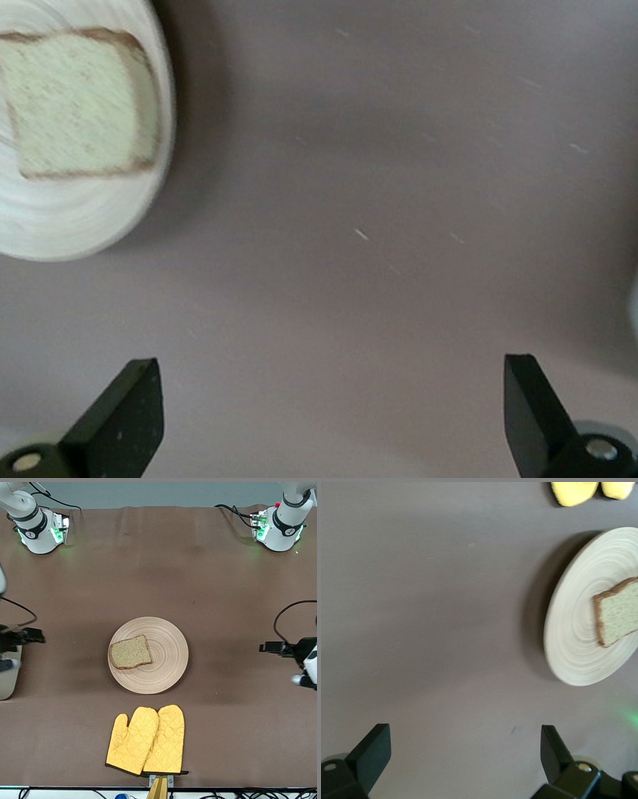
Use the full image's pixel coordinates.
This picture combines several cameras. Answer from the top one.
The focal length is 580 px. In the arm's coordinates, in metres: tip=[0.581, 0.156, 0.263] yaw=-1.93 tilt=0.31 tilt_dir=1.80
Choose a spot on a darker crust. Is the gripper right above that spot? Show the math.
Darker crust: at (116, 36)
Spot straight below the gripper: (448, 135)
Gap right in the picture ≈ -0.233 m
Gap up in the picture ≈ 0.071 m
Picture right, in the arm's axes = (cos(yaw), sin(yaw)) = (cos(-1.93), sin(-1.93)) = (-0.352, -0.936)
Picture up, in the arm's axes = (-sin(yaw), cos(yaw)) = (0.936, -0.352)
Move = gap right · picture right + gap up · picture up = -0.233 · (-0.352, -0.936) + 0.071 · (0.936, -0.352) = (0.148, 0.193) m
New position = tip + move = (0.581, 0.156) + (0.148, 0.193) = (0.729, 0.349) m
Length of the move = √(0.148² + 0.193²) = 0.243 m
Lined up (within 0.02 m)? 0.243 ≥ 0.02, so no
